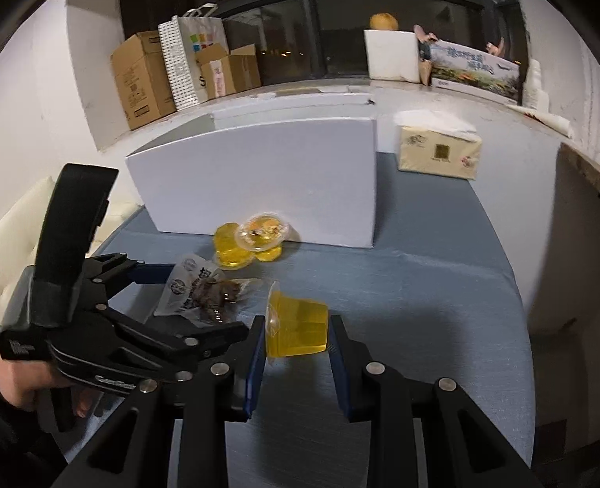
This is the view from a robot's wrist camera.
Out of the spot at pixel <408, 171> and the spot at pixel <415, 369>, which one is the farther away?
The spot at pixel <408, 171>
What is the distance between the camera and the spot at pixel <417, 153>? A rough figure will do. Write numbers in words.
Thirty-one centimetres
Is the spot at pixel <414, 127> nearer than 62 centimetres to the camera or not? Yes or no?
Yes
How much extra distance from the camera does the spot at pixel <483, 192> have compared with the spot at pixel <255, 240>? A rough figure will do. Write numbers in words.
Eighteen centimetres
